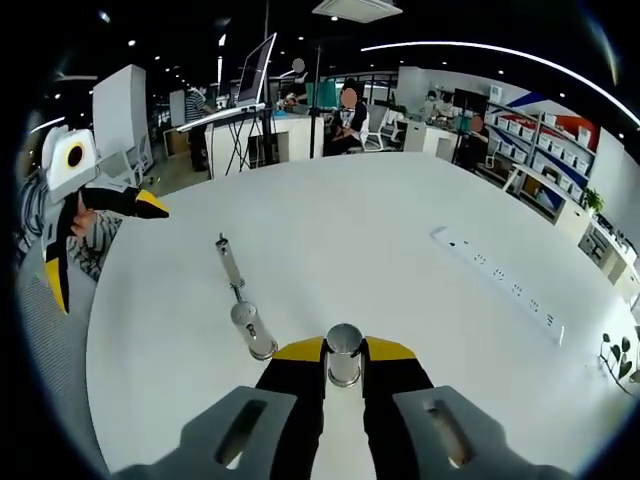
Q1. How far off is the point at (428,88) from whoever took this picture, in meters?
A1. 3.683 meters

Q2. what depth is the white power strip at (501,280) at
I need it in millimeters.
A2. 250 millimeters

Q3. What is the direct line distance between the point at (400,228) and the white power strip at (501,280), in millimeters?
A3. 193 millimeters

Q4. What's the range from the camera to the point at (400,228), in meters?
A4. 0.338 meters

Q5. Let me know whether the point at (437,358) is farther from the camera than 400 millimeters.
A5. nope

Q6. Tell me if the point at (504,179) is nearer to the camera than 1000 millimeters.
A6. nope

